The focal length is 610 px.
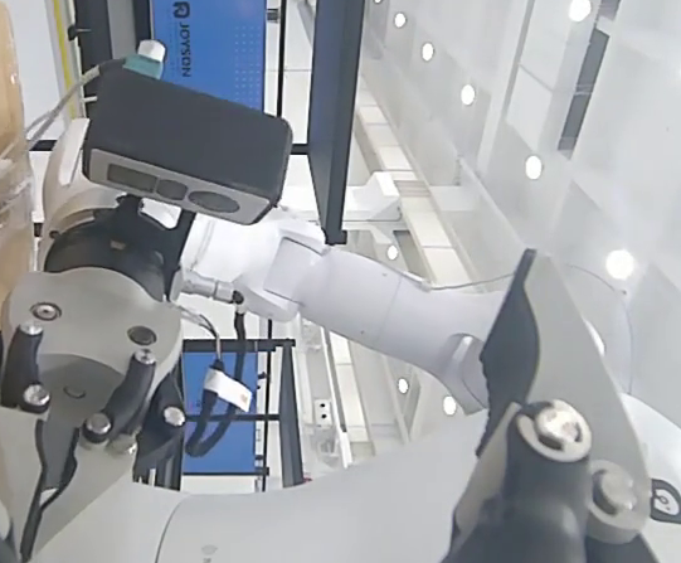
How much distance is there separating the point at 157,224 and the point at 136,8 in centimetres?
82.0

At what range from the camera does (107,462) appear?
0.625 ft

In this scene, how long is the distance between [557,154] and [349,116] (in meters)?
4.713

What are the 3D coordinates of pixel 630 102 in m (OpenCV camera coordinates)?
(2.027, -1.265, 4.537)

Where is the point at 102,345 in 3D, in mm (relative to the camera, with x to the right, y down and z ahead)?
(-87, 24, 214)

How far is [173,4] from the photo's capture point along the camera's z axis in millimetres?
2784

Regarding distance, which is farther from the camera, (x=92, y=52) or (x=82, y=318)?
(x=92, y=52)

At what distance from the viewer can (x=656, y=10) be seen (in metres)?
4.245

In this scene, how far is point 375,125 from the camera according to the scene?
6.770m

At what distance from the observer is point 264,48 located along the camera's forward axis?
3.000 metres

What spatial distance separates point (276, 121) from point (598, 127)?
5.133 metres

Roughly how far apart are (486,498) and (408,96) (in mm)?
6898

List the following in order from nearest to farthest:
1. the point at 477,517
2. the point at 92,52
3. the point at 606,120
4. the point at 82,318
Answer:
the point at 477,517
the point at 82,318
the point at 92,52
the point at 606,120

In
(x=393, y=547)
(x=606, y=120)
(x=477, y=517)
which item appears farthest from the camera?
(x=606, y=120)

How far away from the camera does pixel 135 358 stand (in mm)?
213

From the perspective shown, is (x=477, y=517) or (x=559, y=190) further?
(x=559, y=190)

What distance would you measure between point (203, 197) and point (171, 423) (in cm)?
9.2

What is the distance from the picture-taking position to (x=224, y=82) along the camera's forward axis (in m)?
3.051

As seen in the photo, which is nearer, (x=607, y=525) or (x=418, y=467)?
(x=607, y=525)

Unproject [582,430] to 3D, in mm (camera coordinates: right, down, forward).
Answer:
(32, 20, 88)

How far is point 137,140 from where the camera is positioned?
182mm

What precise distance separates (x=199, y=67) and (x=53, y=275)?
301.7cm

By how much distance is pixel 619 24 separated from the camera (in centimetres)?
451.9
